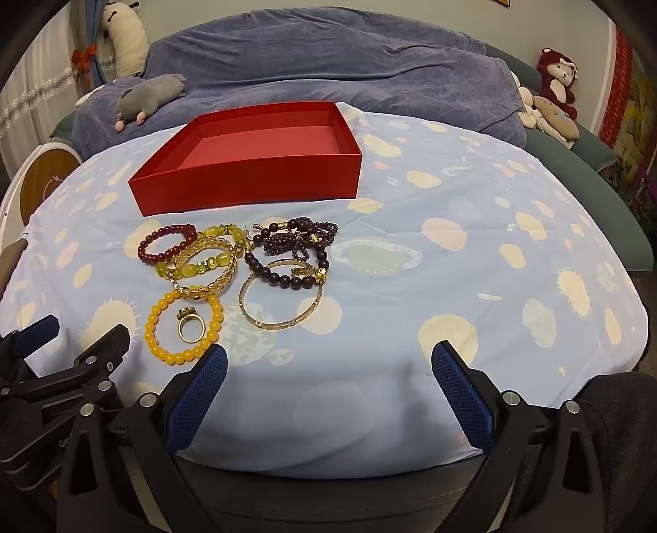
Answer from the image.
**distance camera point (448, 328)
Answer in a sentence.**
The distance from the camera to point (448, 328) is 0.159 m.

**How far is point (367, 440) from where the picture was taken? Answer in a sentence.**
Point (367, 440) has a depth from the camera of 0.115 m.

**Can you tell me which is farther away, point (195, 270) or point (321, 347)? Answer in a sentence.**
Looking at point (195, 270) and point (321, 347), the one further back is point (195, 270).

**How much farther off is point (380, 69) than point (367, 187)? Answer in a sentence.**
The extra depth of point (380, 69) over point (367, 187) is 0.691 m.

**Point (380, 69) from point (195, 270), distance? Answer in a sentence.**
A string stretched from point (380, 69) to point (195, 270) would measure 1.346 m.

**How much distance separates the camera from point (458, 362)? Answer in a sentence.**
The estimated depth of point (458, 362) from the camera is 0.090 m.

